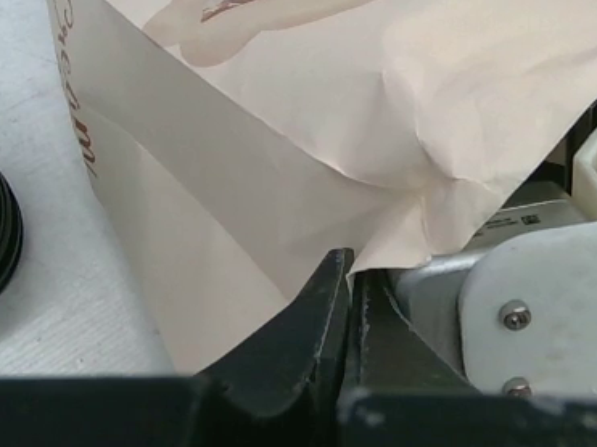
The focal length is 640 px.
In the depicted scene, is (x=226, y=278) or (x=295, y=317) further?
(x=226, y=278)

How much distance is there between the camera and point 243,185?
17.1 cm

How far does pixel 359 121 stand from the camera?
0.421 ft

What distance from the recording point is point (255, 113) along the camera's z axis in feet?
0.51

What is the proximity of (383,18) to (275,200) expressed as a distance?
0.05m

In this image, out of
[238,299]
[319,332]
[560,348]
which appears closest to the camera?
[319,332]

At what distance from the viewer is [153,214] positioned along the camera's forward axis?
0.766 ft

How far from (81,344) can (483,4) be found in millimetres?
263

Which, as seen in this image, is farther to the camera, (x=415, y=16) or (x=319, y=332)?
(x=415, y=16)

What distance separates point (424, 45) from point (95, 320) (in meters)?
0.25

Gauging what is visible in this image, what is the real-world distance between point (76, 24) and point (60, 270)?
133 mm

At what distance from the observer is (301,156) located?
0.467ft

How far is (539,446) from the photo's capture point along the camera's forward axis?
3.1 centimetres

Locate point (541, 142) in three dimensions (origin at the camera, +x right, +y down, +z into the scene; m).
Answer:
(0.042, -0.014, 0.106)

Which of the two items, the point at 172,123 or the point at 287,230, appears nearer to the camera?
the point at 287,230

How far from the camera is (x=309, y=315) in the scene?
0.10 metres

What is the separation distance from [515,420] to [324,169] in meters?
0.11

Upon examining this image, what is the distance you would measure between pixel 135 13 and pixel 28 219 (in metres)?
0.17

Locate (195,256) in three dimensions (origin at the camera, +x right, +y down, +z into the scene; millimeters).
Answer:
(-32, 10, 209)

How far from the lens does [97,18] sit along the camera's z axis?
0.23 m

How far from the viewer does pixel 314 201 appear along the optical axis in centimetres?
14.5

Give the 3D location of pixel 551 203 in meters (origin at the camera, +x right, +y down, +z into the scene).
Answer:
(0.052, -0.004, 0.124)

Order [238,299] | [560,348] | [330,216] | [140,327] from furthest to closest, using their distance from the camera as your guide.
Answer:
1. [140,327]
2. [238,299]
3. [330,216]
4. [560,348]
